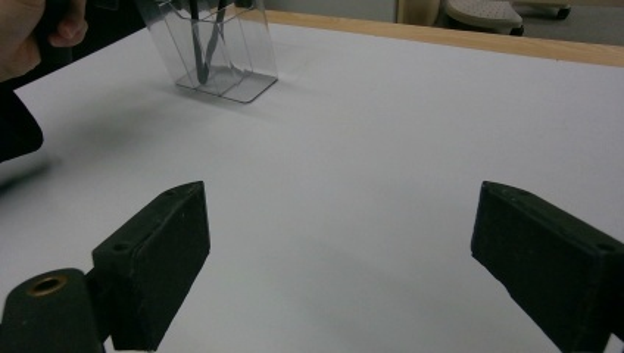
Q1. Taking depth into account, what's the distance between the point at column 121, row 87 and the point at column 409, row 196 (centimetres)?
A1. 38.3 cm

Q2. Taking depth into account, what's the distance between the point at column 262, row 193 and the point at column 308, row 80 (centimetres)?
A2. 17.0 cm

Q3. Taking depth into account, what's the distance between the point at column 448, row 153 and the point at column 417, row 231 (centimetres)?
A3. 8.2 cm

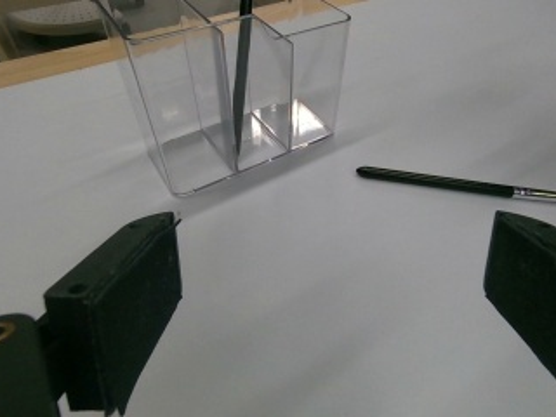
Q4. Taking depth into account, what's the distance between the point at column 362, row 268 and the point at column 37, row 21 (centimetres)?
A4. 186.3 cm

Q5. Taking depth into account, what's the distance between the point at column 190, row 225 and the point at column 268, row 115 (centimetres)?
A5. 8.2 cm

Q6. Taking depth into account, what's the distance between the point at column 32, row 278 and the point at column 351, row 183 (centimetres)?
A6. 19.2 cm

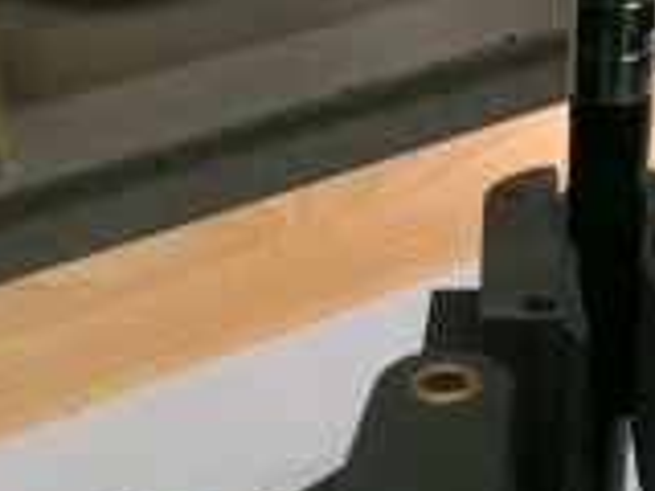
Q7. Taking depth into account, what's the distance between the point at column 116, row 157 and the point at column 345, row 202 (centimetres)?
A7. 110.1 cm

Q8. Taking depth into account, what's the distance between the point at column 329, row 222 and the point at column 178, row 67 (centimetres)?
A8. 127.3 cm

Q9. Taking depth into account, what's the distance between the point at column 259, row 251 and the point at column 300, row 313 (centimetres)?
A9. 4.1 cm

